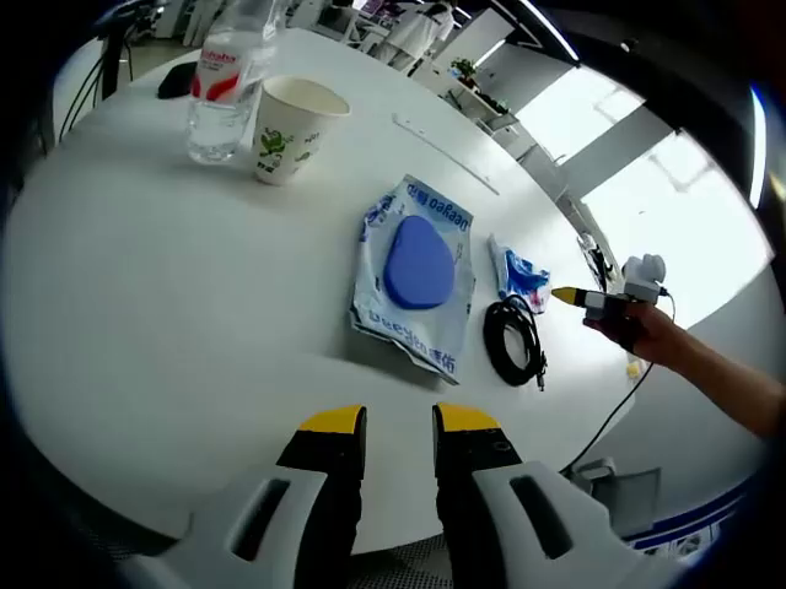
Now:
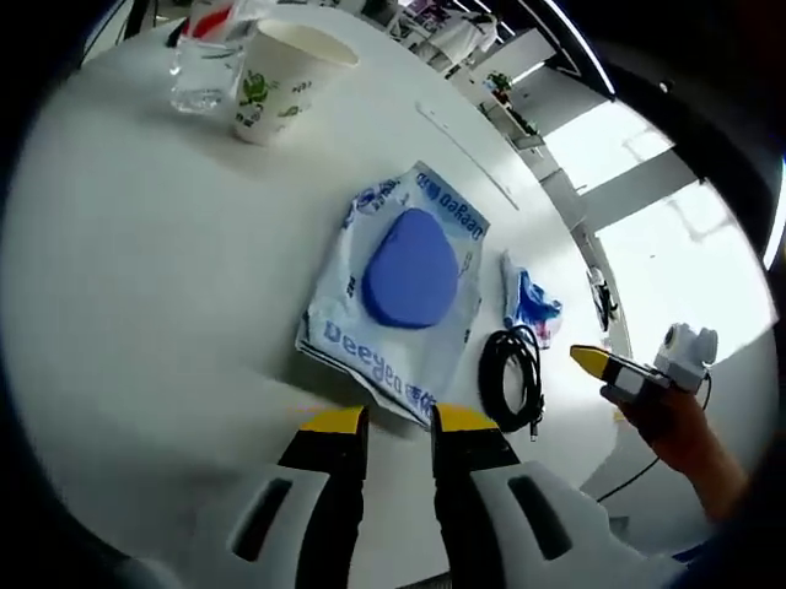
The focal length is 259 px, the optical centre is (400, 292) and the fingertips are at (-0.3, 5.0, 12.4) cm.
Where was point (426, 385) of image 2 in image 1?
[444, 349]
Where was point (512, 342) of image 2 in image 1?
[508, 310]
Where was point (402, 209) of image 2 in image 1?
[400, 218]
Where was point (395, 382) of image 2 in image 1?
[422, 347]
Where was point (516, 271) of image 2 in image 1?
[502, 251]
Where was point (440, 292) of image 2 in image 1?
[442, 278]
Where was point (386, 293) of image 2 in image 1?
[402, 285]
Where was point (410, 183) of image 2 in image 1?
[403, 195]
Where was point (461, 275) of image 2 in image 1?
[456, 262]
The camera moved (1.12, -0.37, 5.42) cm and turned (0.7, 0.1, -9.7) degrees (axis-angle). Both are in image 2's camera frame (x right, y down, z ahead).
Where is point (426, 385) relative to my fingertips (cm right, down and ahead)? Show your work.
Match in image 1: (444, 349)
Lens distortion: too large to triangulate
Depth ≈ 16.2 cm
Right of the camera ≈ 1.8 cm
Down from the camera ≈ 6.2 cm
Offset = (right, down, depth) - fingertips = (1.8, 6.2, 16.2) - (-0.3, 5.0, 12.4) = (2.1, 1.2, 3.8) cm
Between the fingers? no
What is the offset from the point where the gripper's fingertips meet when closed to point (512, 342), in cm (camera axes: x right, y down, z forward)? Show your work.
Match in image 1: (508, 310)
Lens distortion: too large to triangulate
Depth ≈ 25.1 cm
Right of the camera ≈ 11.9 cm
Down from the camera ≈ 5.3 cm
Offset = (right, down, depth) - fingertips = (11.9, 5.3, 25.1) - (-0.3, 5.0, 12.4) = (12.2, 0.3, 12.7) cm
Between the fingers? no
